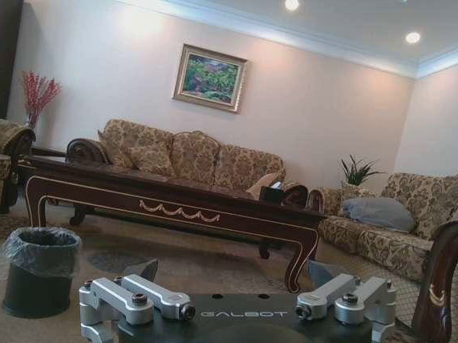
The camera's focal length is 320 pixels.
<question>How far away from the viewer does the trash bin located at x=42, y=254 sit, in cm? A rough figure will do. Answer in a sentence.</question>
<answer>The distance between the lens and the trash bin located at x=42, y=254 is 106 cm.</answer>
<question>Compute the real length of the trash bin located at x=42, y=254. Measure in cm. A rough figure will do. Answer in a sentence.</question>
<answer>From one end to the other, the trash bin located at x=42, y=254 is roughly 34 cm.</answer>
